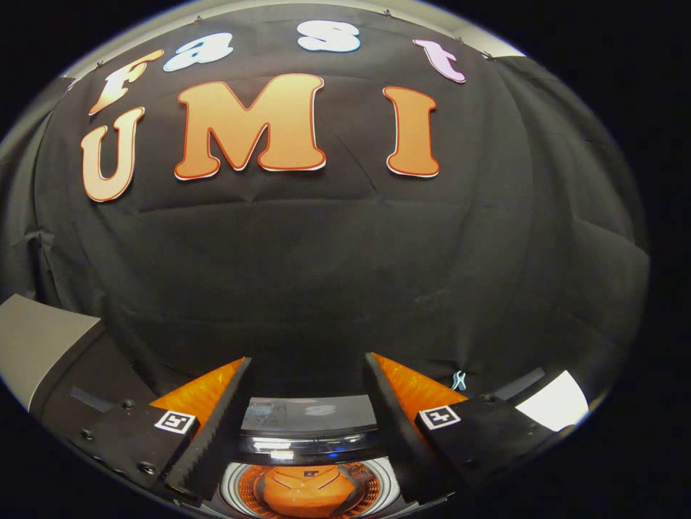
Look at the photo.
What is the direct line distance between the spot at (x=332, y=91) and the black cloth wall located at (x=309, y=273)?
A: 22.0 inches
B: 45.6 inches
A: 22.0 inches

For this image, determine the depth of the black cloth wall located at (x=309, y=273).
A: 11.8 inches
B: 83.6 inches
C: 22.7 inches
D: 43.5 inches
C: 22.7 inches

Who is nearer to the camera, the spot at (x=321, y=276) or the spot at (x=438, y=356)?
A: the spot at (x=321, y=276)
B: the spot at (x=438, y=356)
A: the spot at (x=321, y=276)

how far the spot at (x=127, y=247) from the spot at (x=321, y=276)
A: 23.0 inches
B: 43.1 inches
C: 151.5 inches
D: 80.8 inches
A: 23.0 inches

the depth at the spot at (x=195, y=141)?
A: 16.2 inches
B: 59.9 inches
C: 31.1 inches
A: 16.2 inches

